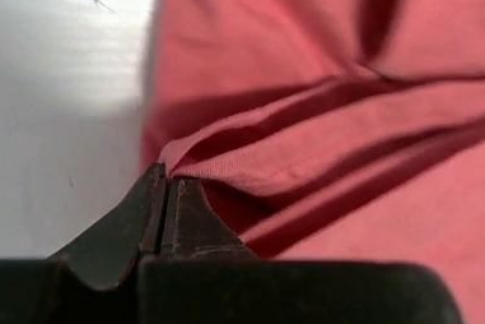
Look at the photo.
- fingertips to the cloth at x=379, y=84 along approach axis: 1.6 in
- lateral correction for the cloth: Right
